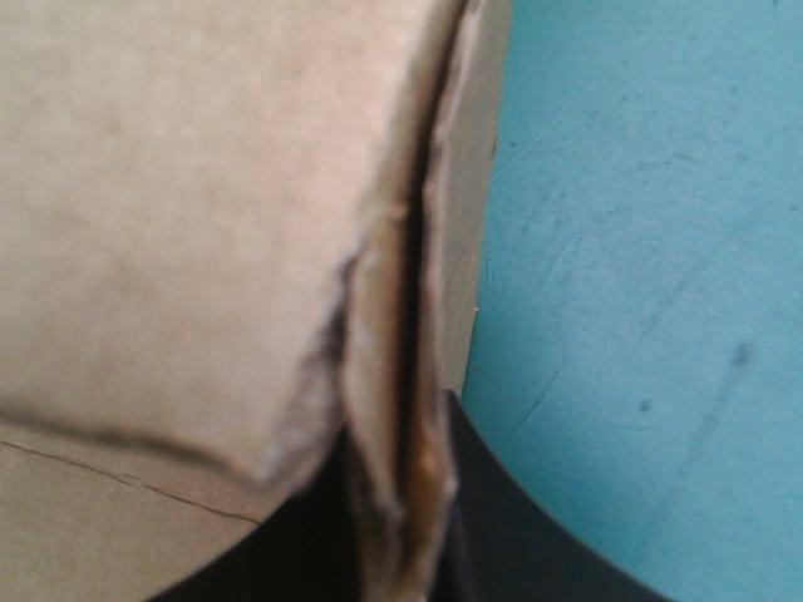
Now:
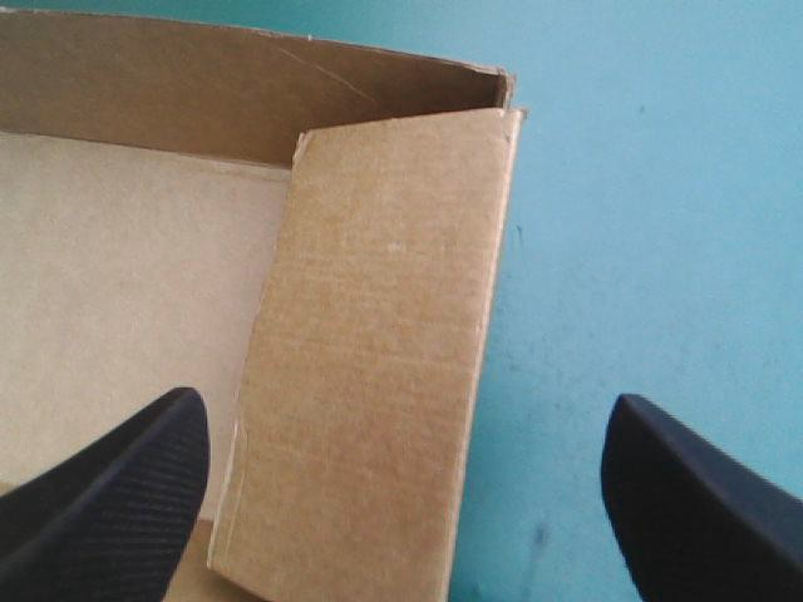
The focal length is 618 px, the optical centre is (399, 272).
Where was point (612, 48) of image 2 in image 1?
out of view
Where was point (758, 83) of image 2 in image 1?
out of view
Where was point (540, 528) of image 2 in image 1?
[743, 345]
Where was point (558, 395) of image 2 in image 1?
[794, 195]
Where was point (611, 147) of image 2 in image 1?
out of view
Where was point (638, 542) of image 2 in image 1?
on the gripper
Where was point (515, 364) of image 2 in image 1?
[740, 153]
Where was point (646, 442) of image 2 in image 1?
on the gripper
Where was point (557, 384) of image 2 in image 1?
[794, 182]
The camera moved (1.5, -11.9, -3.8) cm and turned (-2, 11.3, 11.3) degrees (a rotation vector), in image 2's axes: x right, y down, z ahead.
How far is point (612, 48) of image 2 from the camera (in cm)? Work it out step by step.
Same point in image 1: out of view, so can't triangulate
Depth by eye ~ 32.0 cm
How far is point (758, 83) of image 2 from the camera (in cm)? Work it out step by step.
Same point in image 1: out of view, so can't triangulate
Depth by eye ~ 31.3 cm
